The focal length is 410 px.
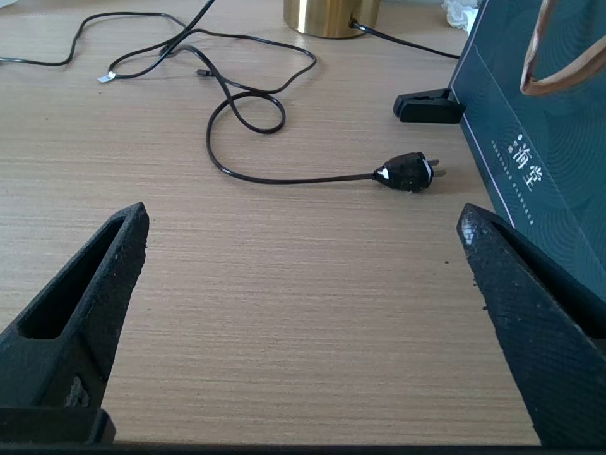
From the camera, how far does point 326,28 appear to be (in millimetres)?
517

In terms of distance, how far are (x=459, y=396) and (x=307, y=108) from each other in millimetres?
302

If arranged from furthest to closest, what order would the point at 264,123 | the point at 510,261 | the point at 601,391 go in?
the point at 264,123 → the point at 510,261 → the point at 601,391

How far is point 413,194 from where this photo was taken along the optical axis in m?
0.37

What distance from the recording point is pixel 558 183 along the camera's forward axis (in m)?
0.29

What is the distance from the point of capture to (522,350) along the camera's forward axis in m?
0.09

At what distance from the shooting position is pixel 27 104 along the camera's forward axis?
397 millimetres

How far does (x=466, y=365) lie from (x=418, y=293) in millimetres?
56

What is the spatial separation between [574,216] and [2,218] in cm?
41.2

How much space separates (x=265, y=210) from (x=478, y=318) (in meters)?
0.18

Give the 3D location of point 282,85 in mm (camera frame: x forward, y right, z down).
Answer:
(452, -24, -157)

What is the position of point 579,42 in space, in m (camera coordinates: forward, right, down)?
(0.268, 0.173, -0.116)

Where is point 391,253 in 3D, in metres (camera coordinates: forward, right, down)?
(0.321, 0.067, 0.020)

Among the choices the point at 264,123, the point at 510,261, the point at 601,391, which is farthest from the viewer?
the point at 264,123

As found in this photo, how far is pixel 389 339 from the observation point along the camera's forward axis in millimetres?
274

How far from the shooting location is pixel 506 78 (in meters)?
0.35

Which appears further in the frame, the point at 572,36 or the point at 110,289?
the point at 572,36

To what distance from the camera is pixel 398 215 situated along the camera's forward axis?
0.35 m

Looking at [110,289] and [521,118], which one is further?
[521,118]

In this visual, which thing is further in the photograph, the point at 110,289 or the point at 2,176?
the point at 2,176

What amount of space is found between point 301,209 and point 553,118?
190mm

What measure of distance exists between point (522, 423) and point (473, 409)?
2.8 cm

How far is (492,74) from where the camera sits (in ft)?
1.23
